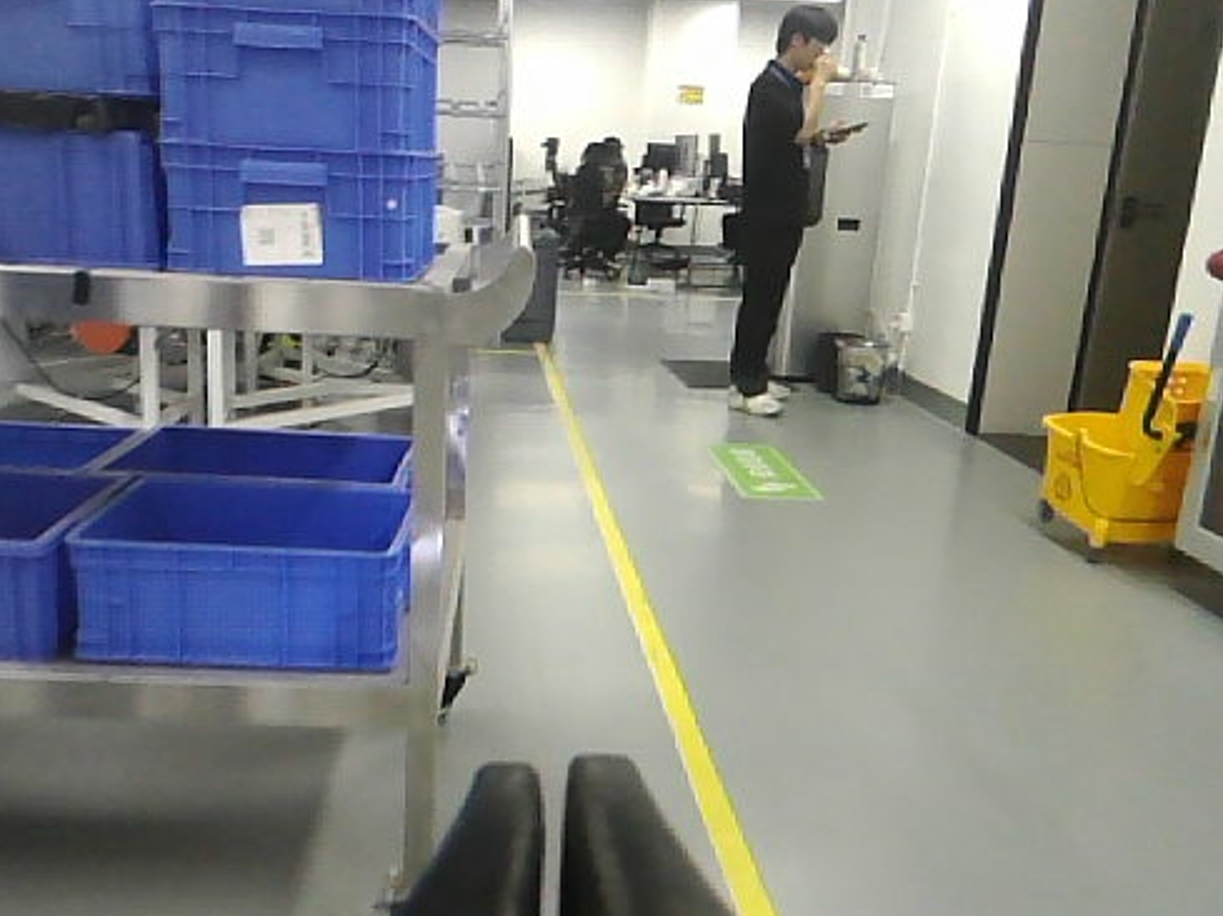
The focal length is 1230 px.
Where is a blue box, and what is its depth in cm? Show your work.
Pixel: (228, 574)
Endpoints: (75, 567), (400, 579)
Apparent size = √((400 - 75)² + (579 - 567)²) = 325 px
Real size ≈ 39.5 cm
Distance from the camera = focal length · real size / apparent size = 1230 · 39.5 / 325 = 149.5 cm
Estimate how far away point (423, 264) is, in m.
1.615
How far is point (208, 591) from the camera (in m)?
1.522
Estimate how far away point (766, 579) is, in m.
3.162
